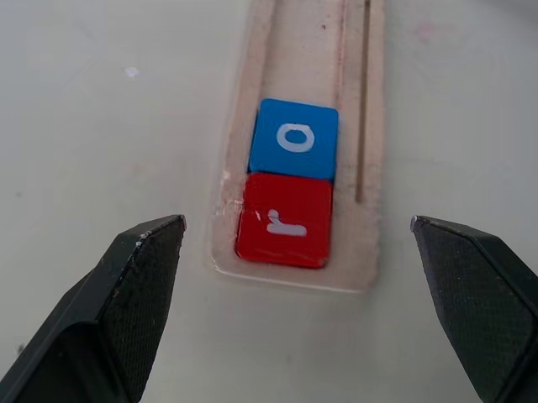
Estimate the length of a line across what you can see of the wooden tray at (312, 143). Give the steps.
Real size ≈ 6.1 cm
Endpoints: (226, 140), (382, 146)
Size in pixels = sqrt((382 - 226)^2 + (146 - 140)^2) = 156 px
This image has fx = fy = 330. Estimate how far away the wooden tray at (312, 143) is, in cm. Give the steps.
Depth = focal length * real size / size in pixels = 330 * 6.1 / 156 = 12.9 cm
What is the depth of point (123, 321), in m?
0.063
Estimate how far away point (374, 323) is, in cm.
10.9
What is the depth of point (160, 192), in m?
0.120
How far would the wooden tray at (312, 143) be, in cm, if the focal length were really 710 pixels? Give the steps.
Depth = focal length * real size / size in pixels = 710 * 6.1 / 156 = 27.8 cm
